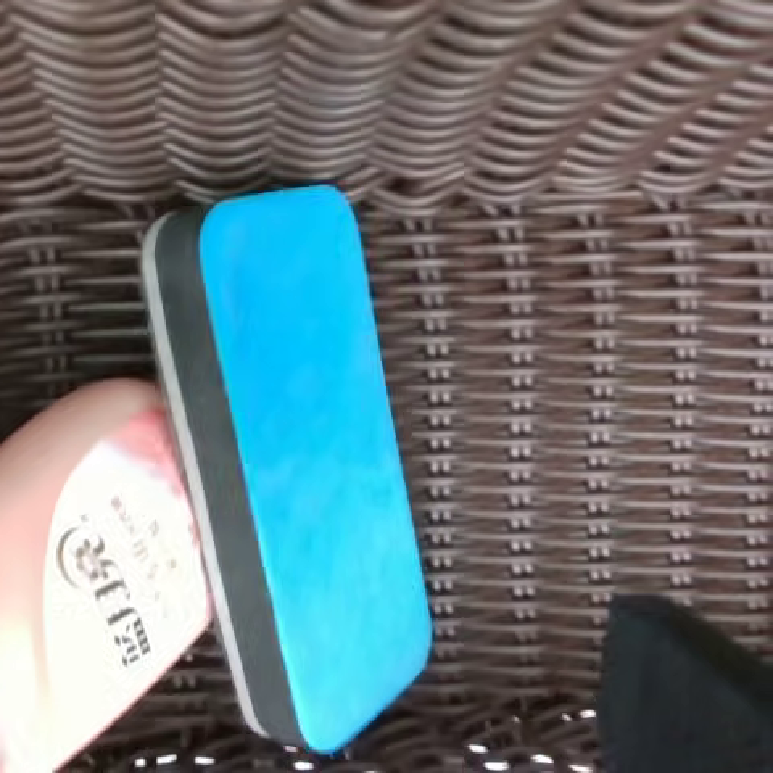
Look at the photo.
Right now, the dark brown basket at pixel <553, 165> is 140 mm from the gripper tips.
